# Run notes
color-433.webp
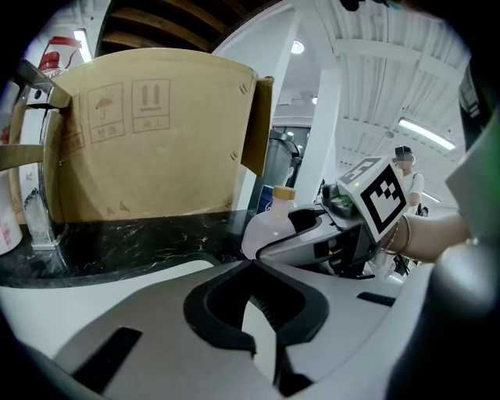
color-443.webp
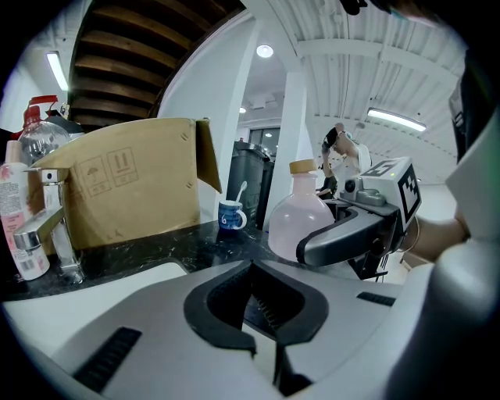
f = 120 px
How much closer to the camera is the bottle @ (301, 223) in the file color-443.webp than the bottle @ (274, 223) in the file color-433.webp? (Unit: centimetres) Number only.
3.8
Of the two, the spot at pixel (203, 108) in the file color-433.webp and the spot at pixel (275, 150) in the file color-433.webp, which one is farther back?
spot at pixel (275, 150) in the file color-433.webp
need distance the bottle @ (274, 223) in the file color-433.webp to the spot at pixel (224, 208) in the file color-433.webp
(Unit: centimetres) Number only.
18.1
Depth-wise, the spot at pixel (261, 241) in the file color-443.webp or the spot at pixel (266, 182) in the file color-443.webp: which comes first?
spot at pixel (261, 241) in the file color-443.webp
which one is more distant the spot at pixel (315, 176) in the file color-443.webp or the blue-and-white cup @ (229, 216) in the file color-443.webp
blue-and-white cup @ (229, 216) in the file color-443.webp
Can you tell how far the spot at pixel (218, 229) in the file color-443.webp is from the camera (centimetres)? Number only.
37.6
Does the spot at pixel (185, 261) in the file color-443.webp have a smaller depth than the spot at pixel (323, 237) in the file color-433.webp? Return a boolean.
False
